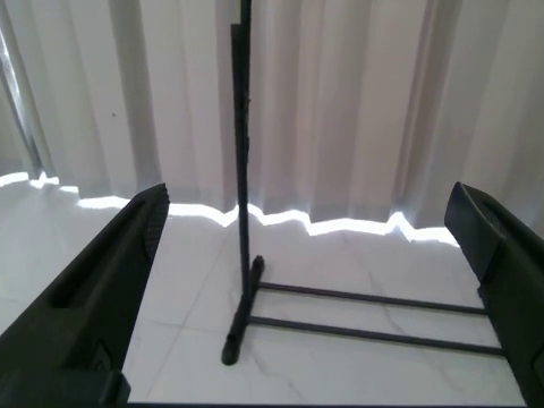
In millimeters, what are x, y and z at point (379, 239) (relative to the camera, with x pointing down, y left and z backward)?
(135, -405, -1390)

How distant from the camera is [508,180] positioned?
129.2 centimetres

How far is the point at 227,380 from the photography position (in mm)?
881

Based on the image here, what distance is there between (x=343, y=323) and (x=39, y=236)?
1100mm

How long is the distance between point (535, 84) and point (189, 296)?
1.237 metres

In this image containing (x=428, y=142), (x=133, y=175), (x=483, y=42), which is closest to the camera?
(x=483, y=42)

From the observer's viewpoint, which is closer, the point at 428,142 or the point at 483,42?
the point at 483,42

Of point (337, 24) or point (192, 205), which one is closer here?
point (337, 24)

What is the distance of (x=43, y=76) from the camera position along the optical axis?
1.400m

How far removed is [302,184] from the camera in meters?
1.463

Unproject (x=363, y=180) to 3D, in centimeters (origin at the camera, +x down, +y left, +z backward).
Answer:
(-8.8, -34.8, -140.2)

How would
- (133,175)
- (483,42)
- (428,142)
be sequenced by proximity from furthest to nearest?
(133,175)
(428,142)
(483,42)

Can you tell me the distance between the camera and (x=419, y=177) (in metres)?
1.350

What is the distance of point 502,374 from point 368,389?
0.337 meters

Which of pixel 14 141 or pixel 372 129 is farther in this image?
pixel 14 141

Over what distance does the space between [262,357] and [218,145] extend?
0.781 metres

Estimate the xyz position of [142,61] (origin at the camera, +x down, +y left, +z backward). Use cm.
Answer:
(-51.0, 46.4, -133.1)

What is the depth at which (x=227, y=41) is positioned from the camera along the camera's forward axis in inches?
48.27

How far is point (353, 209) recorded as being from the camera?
4.807 ft

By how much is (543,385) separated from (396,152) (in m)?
1.244

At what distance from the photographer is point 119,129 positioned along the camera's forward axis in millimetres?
1427

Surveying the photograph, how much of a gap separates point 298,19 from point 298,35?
47 mm

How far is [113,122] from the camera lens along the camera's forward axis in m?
1.415
